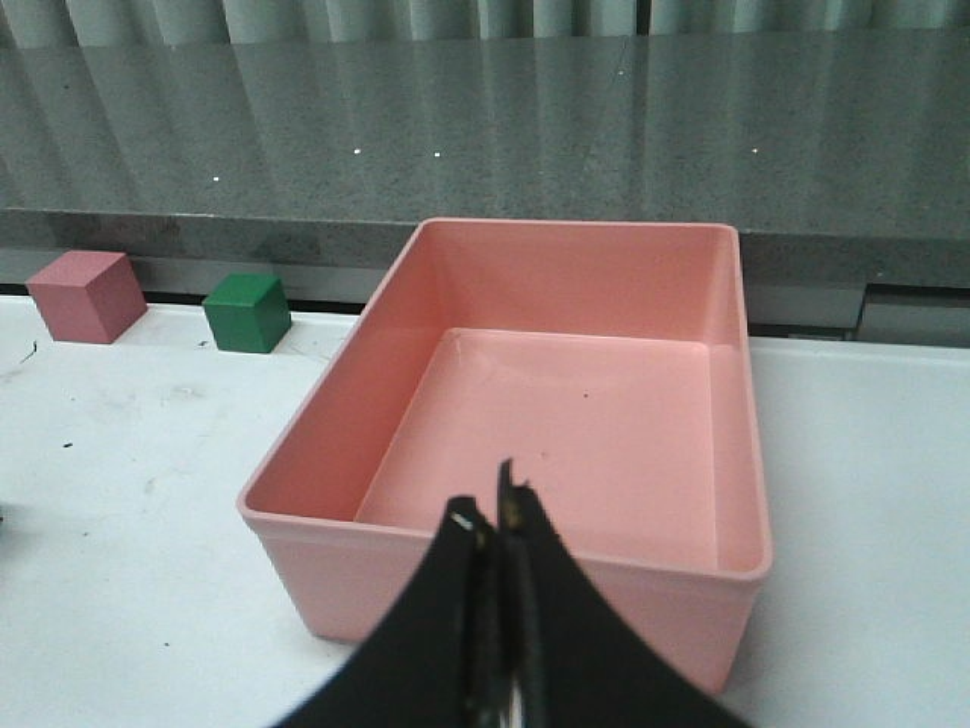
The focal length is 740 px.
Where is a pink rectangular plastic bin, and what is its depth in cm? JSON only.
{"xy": [578, 349], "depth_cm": 59.8}
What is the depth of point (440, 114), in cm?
83.8
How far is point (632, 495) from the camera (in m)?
0.47
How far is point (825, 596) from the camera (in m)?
0.40
